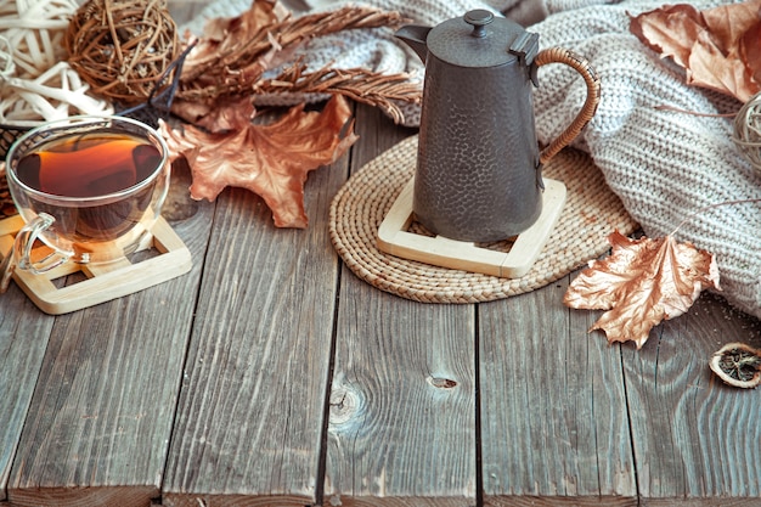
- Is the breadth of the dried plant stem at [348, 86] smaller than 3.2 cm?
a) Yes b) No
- a
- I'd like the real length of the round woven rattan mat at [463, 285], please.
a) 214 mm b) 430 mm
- a
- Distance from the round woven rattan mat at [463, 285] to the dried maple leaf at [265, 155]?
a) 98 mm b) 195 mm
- b
